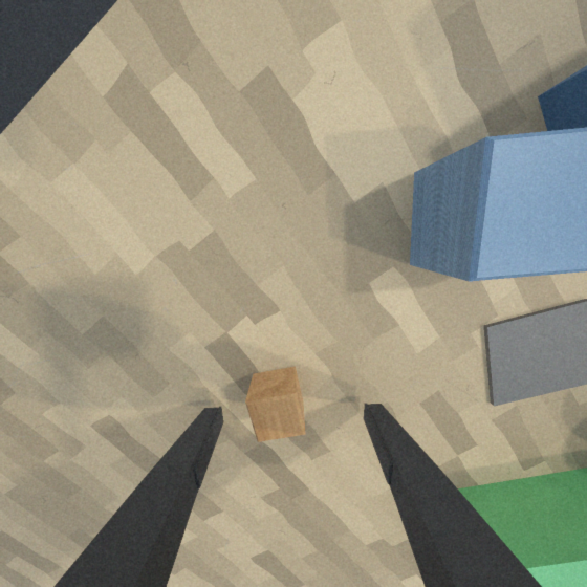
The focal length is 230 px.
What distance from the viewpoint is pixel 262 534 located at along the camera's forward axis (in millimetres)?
164

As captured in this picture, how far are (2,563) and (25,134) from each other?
0.301 metres

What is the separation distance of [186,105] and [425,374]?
17.7 centimetres

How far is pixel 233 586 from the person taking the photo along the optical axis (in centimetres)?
17.9

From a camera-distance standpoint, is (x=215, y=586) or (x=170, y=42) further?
(x=215, y=586)

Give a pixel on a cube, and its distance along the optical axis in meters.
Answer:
(276, 405), 0.106 meters

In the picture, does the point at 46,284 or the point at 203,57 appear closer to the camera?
the point at 203,57

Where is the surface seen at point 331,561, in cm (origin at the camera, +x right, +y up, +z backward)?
(2.9, -20.3, -17.2)

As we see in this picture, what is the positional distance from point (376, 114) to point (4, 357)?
22.8 centimetres

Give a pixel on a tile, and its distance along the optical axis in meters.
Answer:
(537, 352), 0.123 meters

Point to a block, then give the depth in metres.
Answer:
(504, 208), 0.067 metres

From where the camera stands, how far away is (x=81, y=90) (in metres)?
0.094

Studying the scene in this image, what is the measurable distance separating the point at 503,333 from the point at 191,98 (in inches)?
7.38

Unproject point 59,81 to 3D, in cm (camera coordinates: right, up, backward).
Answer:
(-9.6, 8.7, -9.3)

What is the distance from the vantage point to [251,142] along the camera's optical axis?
99 mm

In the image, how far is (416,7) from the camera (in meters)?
0.087

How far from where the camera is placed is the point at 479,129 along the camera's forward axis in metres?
0.098

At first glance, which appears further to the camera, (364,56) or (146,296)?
(146,296)

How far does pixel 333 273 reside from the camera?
0.114 metres

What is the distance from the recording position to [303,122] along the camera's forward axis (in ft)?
0.318
